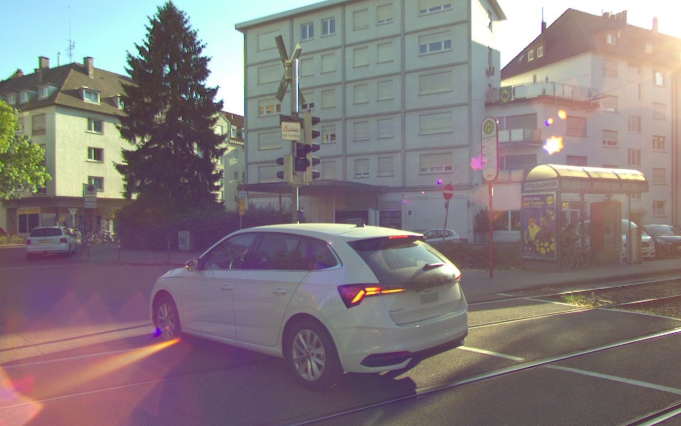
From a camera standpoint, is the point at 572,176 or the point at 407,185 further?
the point at 407,185

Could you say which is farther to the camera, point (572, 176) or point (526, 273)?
point (572, 176)

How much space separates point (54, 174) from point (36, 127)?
17.5 feet

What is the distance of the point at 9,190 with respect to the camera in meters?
44.8

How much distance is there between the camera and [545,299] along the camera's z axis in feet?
29.6

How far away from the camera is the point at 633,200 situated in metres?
41.4

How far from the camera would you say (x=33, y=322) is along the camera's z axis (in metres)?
7.80

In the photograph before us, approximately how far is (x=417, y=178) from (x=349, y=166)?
234 inches

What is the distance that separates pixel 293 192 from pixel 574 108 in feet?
74.0

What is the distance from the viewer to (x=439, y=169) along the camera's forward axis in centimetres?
4280

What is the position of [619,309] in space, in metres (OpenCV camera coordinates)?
(4.42, 1.47, 7.81)

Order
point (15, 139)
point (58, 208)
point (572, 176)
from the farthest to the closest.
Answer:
point (58, 208), point (15, 139), point (572, 176)

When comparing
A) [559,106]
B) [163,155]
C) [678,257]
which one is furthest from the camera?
[559,106]

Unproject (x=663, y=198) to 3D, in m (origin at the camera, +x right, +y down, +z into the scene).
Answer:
(28.05, -1.21, 42.88)

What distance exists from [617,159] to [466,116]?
47.2 ft

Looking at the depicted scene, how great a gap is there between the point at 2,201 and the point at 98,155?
9921 millimetres

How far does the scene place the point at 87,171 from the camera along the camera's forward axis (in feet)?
163

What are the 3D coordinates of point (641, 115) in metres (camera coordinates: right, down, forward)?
(25.53, -8.04, 41.90)

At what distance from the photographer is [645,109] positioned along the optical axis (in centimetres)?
4199

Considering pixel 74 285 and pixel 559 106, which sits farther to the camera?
pixel 559 106

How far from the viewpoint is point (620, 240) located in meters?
15.7

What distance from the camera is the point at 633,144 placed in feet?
136

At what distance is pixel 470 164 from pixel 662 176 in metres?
20.3
